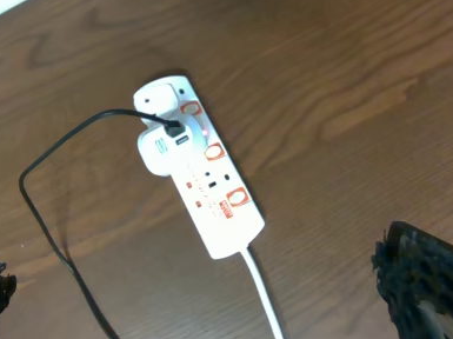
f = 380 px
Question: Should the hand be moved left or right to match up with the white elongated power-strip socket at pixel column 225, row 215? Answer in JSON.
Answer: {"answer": "right"}

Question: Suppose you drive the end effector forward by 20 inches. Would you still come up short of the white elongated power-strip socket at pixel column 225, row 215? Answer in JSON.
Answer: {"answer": false}

